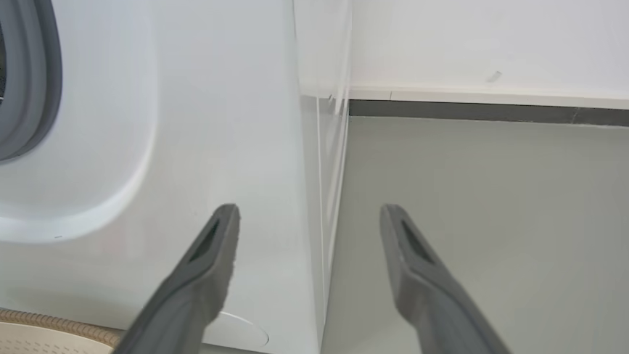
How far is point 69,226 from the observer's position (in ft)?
1.03

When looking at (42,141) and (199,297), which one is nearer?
(199,297)

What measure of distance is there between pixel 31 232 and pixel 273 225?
0.26m

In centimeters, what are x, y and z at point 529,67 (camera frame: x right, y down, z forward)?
(43.8, -22.4, 74.1)

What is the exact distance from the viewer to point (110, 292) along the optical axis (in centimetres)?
38.2

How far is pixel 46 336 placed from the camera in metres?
0.37

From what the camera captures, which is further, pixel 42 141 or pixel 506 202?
pixel 506 202

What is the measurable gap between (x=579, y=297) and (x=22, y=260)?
0.71 meters

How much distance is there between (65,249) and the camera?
0.33m

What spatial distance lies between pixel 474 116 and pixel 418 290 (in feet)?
2.75

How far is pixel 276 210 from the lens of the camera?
24.5 centimetres

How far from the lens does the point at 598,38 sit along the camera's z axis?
0.68 metres

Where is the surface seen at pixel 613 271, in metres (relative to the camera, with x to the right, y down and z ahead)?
(0.451, 0.143, 0.529)

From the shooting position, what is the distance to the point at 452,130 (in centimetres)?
81.8

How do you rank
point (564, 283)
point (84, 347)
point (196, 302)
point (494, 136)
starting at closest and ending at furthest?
point (196, 302)
point (84, 347)
point (564, 283)
point (494, 136)

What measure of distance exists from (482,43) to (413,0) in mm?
164

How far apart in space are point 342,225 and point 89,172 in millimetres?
435

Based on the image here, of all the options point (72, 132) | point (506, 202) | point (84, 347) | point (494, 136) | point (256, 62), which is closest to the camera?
point (256, 62)

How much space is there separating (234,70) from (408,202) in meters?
0.54

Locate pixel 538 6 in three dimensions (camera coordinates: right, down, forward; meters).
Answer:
(0.410, -0.312, 0.665)

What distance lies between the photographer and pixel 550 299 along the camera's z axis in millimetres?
504

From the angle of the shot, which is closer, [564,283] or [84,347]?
[84,347]

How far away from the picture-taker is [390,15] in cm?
72.4
